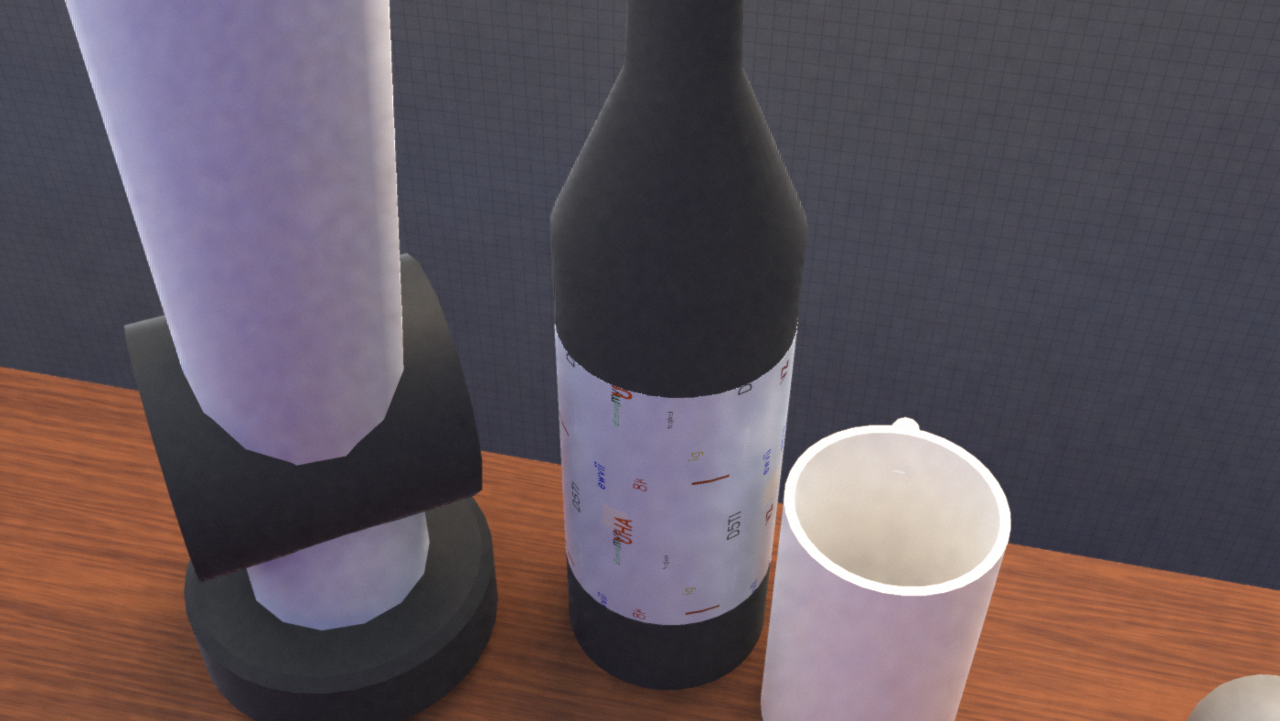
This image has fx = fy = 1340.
line length the spot at pixel 68,226 to the mug located at 890,536 - 62.1 cm.
nearest to cam (the spot at pixel 560,519|the spot at pixel 641,630) - The spot at pixel 641,630.
the mug located at 890,536 z distance from camera - 47.0 cm.
additional distance the spot at pixel 434,386 beyond the spot at pixel 653,144 - 6.1 cm.
depth reading for the spot at pixel 68,226 - 86.5 cm.
camera-to-spot at pixel 800,317 distance - 77.7 cm.
